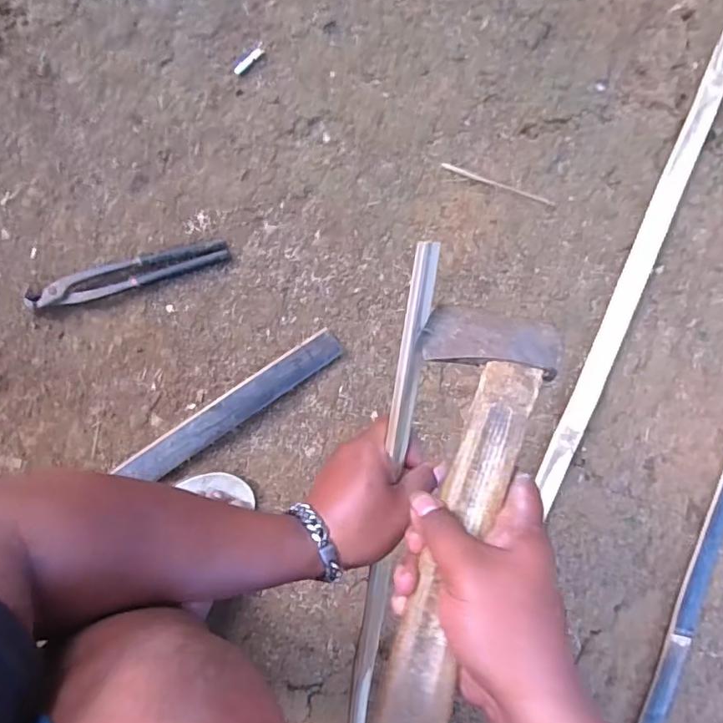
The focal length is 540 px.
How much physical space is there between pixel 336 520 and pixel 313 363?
275 mm

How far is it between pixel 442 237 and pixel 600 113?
0.288m

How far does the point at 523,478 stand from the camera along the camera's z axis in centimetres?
34.1

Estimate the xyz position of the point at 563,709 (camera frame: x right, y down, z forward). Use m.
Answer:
(0.092, 0.164, 0.255)

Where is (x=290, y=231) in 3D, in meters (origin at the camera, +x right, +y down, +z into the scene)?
(-0.089, -0.148, 0.638)

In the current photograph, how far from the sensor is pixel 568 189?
75.5 centimetres

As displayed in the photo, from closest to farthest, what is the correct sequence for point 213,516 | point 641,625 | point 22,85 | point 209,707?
point 209,707 < point 213,516 < point 22,85 < point 641,625

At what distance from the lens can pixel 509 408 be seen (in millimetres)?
358

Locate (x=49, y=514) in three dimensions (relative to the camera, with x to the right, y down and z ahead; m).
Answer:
(-0.145, 0.071, 0.228)

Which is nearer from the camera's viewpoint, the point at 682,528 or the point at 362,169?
the point at 362,169

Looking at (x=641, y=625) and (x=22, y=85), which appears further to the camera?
(x=641, y=625)

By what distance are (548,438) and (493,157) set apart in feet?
1.180

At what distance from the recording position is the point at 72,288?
0.551m

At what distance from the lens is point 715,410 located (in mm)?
793

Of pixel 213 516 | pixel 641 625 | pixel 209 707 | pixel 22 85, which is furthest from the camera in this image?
pixel 641 625

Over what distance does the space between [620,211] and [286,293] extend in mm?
461

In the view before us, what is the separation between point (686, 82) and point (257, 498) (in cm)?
79.3

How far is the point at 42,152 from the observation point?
558 mm

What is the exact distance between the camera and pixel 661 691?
2.372 ft

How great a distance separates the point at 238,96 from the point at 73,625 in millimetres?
594

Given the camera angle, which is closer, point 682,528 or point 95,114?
point 95,114

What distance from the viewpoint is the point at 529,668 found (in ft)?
0.852

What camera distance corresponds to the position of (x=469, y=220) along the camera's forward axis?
2.320ft
